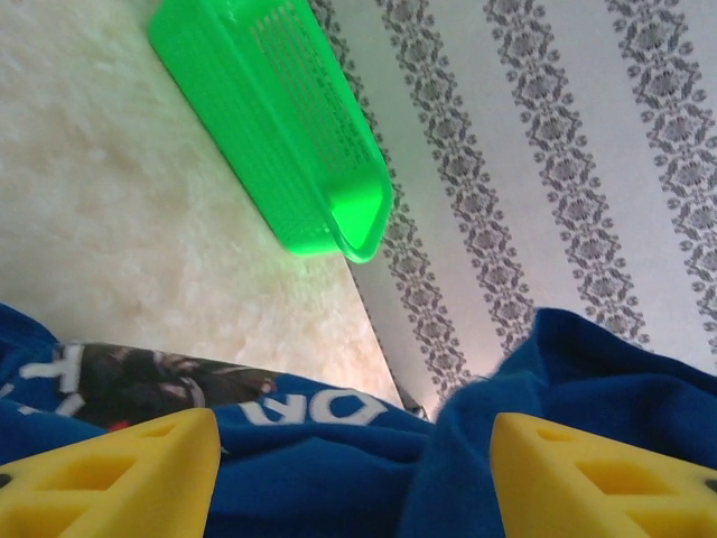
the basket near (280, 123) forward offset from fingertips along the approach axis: 38.1 cm
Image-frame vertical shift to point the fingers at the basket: up
